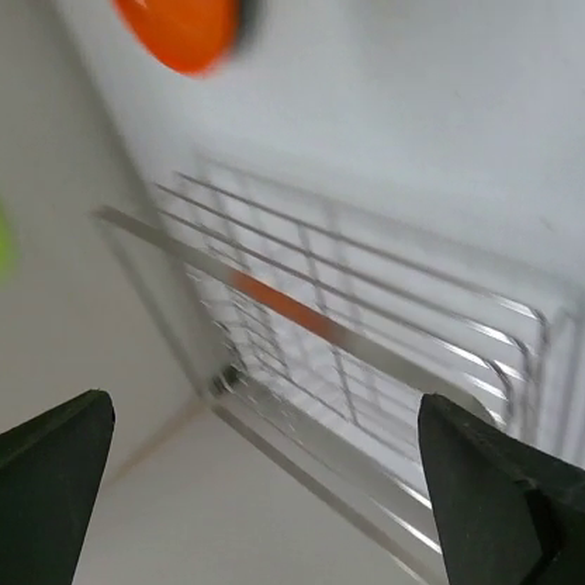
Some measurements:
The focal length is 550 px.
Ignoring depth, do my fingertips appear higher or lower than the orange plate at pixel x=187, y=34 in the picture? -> lower
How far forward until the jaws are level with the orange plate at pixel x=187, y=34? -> 34.3 centimetres
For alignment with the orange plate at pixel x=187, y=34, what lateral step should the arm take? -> left: 6.6 centimetres
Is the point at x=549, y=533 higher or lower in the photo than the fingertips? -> lower
